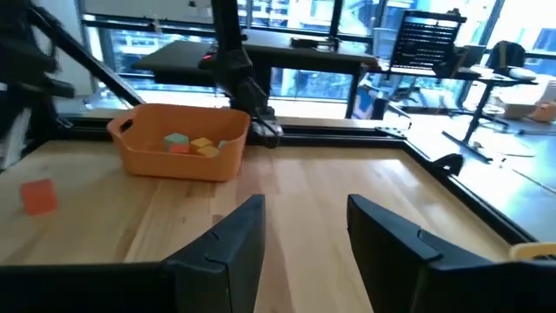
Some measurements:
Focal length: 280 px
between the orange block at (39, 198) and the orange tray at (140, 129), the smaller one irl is the orange block.
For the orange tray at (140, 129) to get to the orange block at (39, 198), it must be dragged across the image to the left.
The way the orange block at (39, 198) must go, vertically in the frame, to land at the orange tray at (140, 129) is up.
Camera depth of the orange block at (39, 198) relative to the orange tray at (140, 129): closer.
